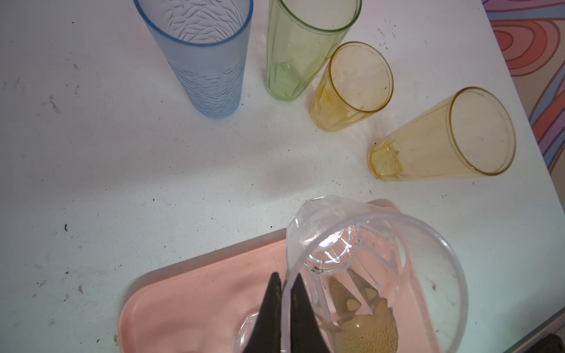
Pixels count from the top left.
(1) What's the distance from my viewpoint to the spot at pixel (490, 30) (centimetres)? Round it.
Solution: 44 cm
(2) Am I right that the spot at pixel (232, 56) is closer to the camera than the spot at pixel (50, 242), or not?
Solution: yep
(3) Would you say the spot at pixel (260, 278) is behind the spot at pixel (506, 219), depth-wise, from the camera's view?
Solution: nope
